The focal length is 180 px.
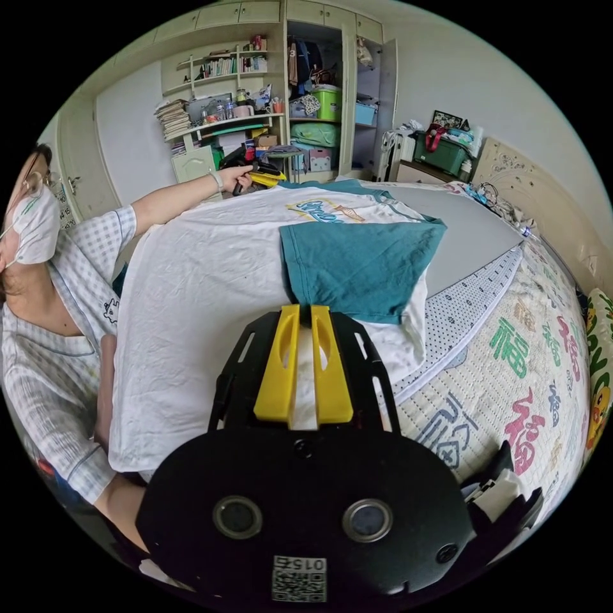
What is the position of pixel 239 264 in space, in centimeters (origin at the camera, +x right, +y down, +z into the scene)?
(-12.0, -8.2, 30.9)

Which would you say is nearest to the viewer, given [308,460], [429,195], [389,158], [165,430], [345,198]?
[308,460]

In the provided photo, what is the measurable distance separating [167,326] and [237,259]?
17.0 centimetres

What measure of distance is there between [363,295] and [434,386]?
0.162 metres

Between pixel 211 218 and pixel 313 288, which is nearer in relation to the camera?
pixel 313 288

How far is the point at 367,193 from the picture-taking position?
55.2 centimetres

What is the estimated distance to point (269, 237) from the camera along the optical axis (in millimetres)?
358

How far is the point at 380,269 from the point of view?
28.7cm

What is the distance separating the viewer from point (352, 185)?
1.989 feet

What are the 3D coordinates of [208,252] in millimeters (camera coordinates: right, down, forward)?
(-202, -118, 335)

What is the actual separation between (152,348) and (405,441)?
30.5 centimetres

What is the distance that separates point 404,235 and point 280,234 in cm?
29.0

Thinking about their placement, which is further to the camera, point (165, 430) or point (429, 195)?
point (429, 195)

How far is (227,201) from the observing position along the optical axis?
51.8 cm

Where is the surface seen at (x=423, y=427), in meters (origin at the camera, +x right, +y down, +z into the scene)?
(0.141, 0.140, 0.159)

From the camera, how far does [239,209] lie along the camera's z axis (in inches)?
18.39

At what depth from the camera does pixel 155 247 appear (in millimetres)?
373

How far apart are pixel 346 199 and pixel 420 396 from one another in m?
0.562

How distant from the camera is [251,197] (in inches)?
20.83

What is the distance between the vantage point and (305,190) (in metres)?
0.559

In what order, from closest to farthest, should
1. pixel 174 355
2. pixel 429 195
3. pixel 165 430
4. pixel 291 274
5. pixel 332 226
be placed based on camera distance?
1. pixel 165 430
2. pixel 174 355
3. pixel 291 274
4. pixel 332 226
5. pixel 429 195

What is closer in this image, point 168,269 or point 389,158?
point 168,269

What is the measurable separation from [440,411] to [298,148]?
235.7 centimetres
